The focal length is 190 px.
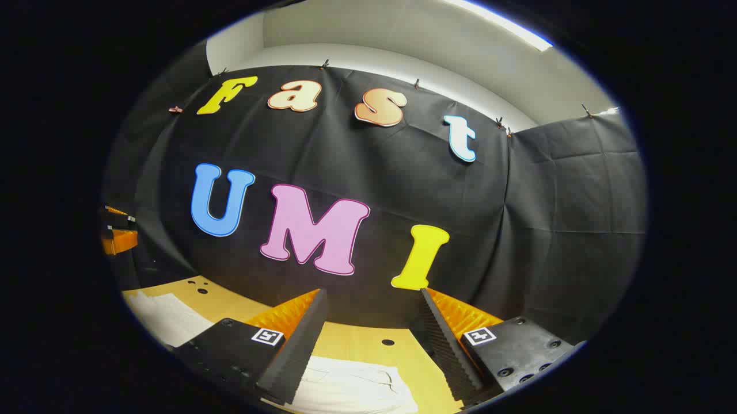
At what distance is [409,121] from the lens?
2.183 feet

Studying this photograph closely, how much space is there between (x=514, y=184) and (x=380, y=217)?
27.79 inches

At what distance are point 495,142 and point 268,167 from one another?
3.517ft

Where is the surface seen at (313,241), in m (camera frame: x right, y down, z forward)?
(-0.193, 0.115, 0.606)

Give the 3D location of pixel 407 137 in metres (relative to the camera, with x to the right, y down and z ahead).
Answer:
(0.145, -0.325, 0.651)

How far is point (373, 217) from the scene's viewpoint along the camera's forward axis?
63.4 cm

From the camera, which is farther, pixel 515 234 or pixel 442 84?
pixel 442 84

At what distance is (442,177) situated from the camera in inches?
26.43

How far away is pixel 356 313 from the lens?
0.645 meters

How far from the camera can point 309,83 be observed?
627 millimetres

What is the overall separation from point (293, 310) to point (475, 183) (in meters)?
0.812

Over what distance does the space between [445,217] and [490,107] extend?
1.159m

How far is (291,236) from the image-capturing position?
1.957 feet

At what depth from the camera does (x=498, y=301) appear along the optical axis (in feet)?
1.962

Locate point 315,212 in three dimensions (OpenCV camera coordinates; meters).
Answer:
(-0.185, 0.003, 0.608)

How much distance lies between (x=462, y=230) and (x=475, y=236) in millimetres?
87

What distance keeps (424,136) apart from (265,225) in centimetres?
72.2

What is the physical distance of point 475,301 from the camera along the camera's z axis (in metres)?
0.659

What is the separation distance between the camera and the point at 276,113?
58.3cm

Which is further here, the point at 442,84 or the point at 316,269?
the point at 442,84

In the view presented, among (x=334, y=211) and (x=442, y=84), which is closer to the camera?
(x=334, y=211)
